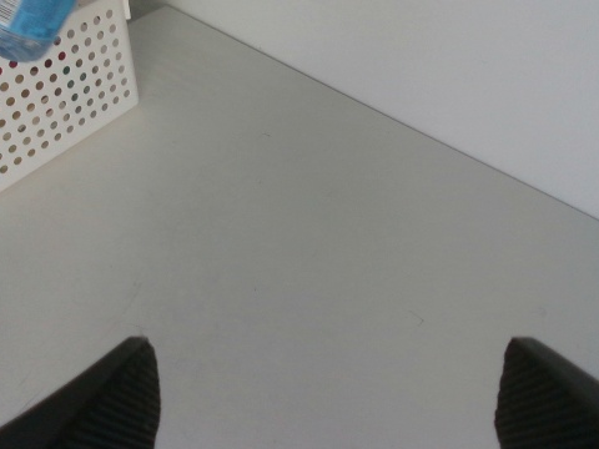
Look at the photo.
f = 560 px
- Can you estimate how far the surface at (456, 50) is from the surface at (542, 387) in cm?
- Around 50.0 cm, point to point.
- distance the surface at (352, 363) and the surface at (268, 381)
Report lengths in cm.
- Looks like 6.8 cm.
- Camera-to-surface at (351, 248) range in cm?
- I'd estimate 52.4 cm.
